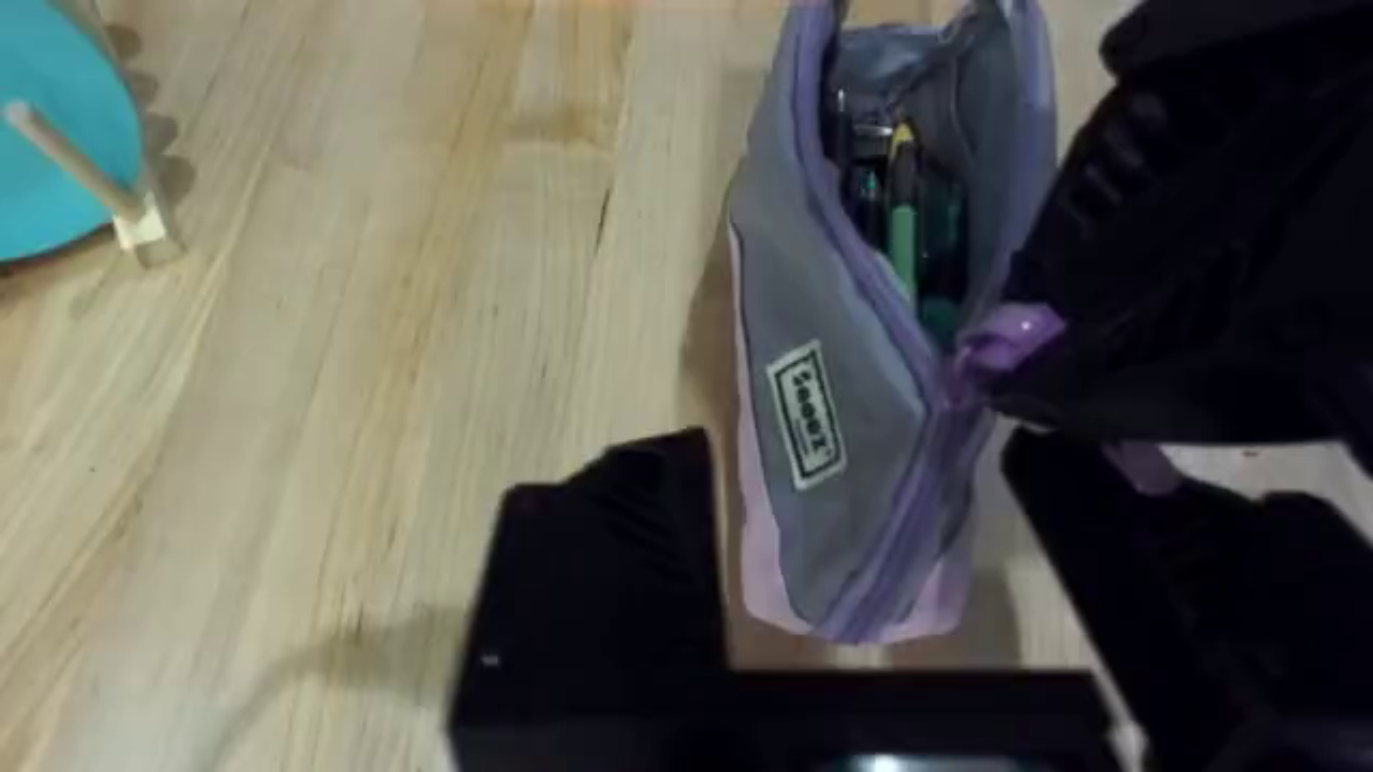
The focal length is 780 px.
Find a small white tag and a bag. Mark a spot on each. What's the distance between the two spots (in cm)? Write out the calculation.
Small white tag: at (803, 395), depth: about 21.4 cm
Bag: at (861, 442), depth: about 21.4 cm
Offset in the image plane: about 2.0 cm
Depth offset = 21.4 - 21.4 = 0.0 cm
Straight-line distance = sqrt(offset in the image plane^2 + depth offset^2) = sqrt(2.0^2 + 0.0^2) = 2.0 cm
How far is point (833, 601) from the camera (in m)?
0.22
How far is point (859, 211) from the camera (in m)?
0.29
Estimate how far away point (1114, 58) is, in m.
0.15
